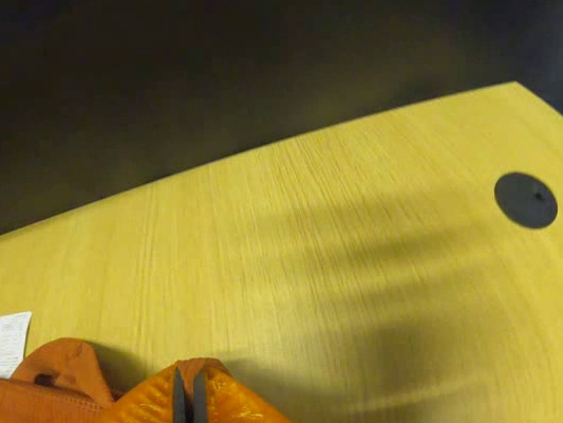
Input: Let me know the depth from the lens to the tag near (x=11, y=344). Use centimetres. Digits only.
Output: 19.6
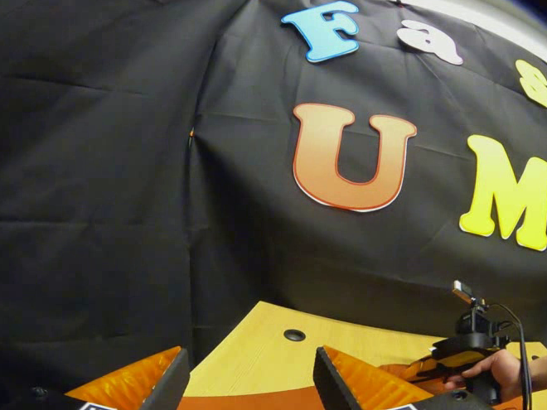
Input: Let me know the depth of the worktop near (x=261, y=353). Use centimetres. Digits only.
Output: 46.5
